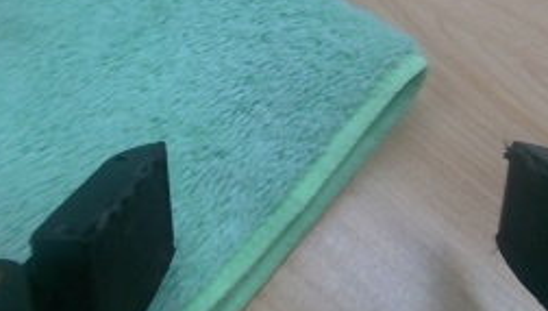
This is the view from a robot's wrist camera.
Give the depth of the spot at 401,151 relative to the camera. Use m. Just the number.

0.143

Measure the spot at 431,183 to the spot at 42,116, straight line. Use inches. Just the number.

4.3

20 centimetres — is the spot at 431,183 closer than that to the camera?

yes

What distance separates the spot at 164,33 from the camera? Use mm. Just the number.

142

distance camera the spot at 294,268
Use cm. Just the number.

12.9

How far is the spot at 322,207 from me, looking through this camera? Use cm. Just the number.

13.2

